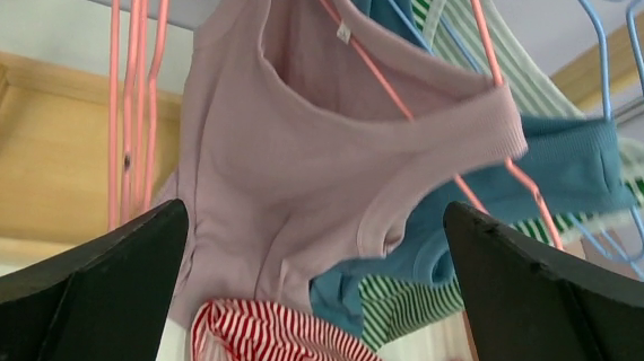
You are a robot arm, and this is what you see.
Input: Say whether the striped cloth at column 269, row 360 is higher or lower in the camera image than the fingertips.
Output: lower
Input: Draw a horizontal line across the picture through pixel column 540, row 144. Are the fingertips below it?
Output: yes
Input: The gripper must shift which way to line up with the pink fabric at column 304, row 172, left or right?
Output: left
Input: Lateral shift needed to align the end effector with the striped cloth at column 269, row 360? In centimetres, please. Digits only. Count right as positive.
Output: -6.2
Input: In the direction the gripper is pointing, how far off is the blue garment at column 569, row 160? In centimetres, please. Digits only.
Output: 11.2
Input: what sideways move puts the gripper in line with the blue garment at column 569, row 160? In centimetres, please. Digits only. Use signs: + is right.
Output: +17.3
